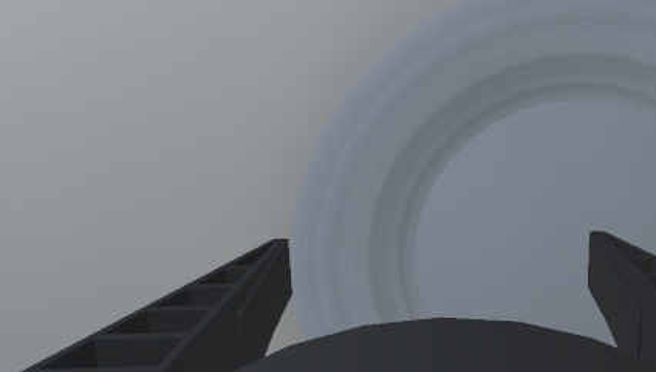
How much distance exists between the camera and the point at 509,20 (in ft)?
0.676

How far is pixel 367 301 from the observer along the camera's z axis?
24.9cm

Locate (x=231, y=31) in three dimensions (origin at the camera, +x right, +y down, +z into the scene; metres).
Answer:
(-0.035, -0.058, 0.237)

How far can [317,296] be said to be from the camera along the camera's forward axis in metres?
0.247

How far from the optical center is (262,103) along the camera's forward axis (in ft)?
0.797

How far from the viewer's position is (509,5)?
0.203 metres

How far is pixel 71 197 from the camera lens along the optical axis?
0.265 m

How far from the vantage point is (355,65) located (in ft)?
0.766

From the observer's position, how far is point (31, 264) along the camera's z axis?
277mm

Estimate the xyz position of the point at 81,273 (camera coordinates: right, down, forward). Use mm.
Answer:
(-96, 34, 275)

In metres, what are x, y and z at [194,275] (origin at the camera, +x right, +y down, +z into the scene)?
(-0.052, 0.035, 0.268)

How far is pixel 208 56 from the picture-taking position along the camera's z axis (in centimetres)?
24.1
